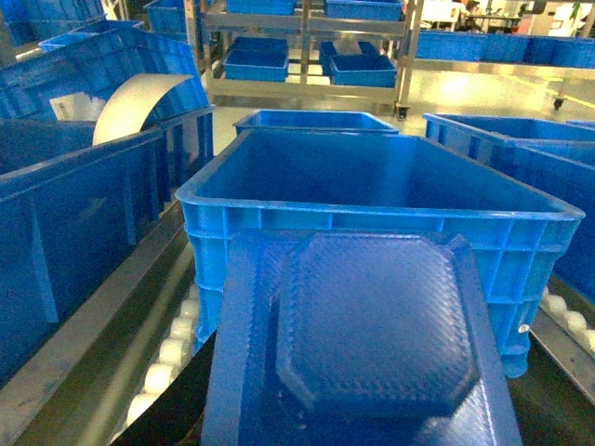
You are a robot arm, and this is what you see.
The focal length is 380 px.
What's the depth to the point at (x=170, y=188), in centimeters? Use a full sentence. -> In this image, the depth of the point at (x=170, y=188) is roughly 70.2 centimeters.
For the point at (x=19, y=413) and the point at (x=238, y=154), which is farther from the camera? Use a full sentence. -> Of the point at (x=19, y=413) and the point at (x=238, y=154), the one with the larger depth is the point at (x=238, y=154).
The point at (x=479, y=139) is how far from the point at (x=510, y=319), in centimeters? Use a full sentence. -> The segment joining the point at (x=510, y=319) and the point at (x=479, y=139) has a length of 52.9 centimeters.
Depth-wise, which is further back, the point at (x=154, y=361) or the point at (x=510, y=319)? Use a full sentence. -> In terms of distance to the camera, between the point at (x=154, y=361) and the point at (x=510, y=319) the larger belongs to the point at (x=154, y=361).
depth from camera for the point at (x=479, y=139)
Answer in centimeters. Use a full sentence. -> The point at (x=479, y=139) lies at roughly 74.3 centimeters from the camera.
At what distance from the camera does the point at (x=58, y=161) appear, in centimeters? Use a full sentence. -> Measured from the camera, the point at (x=58, y=161) is 35.8 centimeters away.
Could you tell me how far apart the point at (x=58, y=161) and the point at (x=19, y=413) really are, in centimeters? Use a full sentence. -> The estimated distance from the point at (x=19, y=413) to the point at (x=58, y=161) is 22.0 centimeters.
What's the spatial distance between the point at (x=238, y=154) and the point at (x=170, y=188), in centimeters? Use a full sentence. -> The 3D distance between the point at (x=238, y=154) and the point at (x=170, y=188) comes to 25.6 centimeters.
